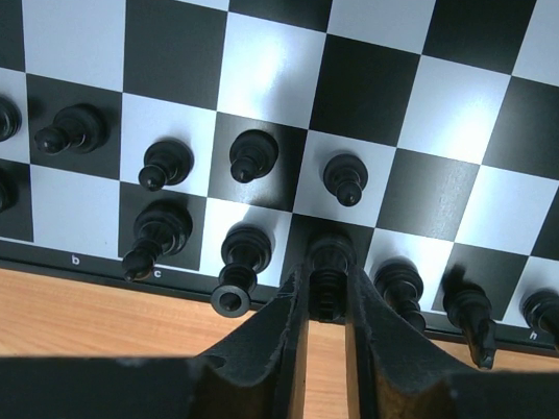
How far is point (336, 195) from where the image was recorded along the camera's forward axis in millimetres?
150

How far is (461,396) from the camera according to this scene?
3.1 centimetres

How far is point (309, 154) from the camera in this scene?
16.0cm

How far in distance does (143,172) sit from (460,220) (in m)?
0.112

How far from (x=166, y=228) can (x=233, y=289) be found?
0.041 meters

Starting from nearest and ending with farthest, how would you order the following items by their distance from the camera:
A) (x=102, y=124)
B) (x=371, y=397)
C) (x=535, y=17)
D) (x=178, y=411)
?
1. (x=178, y=411)
2. (x=371, y=397)
3. (x=535, y=17)
4. (x=102, y=124)

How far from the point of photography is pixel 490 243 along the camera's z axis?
166 millimetres

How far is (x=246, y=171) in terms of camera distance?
0.464 ft

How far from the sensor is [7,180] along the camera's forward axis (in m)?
0.174

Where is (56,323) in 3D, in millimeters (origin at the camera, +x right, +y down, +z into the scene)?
(-101, 52, 217)

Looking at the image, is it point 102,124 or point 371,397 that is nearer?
point 371,397

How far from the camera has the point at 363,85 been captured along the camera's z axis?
14.9cm

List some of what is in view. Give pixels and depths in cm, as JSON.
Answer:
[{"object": "board", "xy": [466, 102], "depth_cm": 14.8}]

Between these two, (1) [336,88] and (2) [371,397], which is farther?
(1) [336,88]

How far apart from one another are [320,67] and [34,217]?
119mm

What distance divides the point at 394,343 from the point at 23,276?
7.21 inches

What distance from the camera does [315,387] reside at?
22.0cm

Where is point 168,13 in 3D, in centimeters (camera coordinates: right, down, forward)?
(-3.4, -6.2, 14.8)
